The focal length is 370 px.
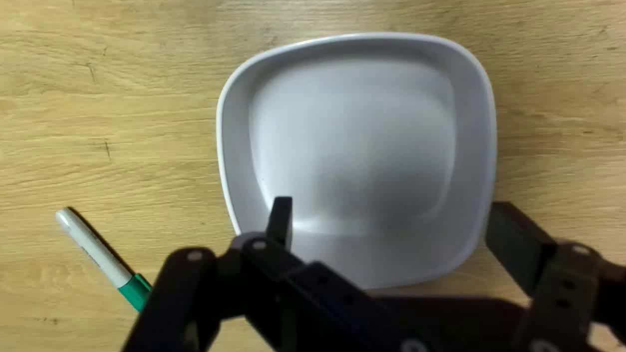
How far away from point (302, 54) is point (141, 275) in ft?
0.858

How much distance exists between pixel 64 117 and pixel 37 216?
0.107 meters

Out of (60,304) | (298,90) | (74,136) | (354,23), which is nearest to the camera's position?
(354,23)

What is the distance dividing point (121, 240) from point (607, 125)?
1.385 ft

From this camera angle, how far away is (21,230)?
347mm

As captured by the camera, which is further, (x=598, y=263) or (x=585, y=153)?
(x=585, y=153)

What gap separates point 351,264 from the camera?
0.301m

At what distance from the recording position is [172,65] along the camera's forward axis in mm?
281

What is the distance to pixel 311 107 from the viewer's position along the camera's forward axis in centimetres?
28.8

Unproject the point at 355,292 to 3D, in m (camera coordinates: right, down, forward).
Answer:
(0.010, 0.028, 0.089)

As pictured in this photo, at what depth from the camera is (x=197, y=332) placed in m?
0.091

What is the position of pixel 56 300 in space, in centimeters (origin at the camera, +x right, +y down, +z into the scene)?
(-26.4, 12.8, 37.8)

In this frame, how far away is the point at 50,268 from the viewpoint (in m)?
0.362

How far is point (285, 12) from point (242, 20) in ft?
0.103

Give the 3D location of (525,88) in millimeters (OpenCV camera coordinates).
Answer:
(159, -66, 274)

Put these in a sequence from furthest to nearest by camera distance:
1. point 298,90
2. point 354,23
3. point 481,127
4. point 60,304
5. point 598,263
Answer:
point 60,304 → point 298,90 → point 354,23 → point 481,127 → point 598,263

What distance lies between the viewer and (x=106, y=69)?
0.934ft

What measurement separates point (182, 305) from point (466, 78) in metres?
0.221

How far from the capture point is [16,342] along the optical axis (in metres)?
0.405

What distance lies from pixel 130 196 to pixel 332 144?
185mm

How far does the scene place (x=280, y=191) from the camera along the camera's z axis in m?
0.315

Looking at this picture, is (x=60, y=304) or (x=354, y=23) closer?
(x=354, y=23)

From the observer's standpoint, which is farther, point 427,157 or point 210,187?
point 210,187
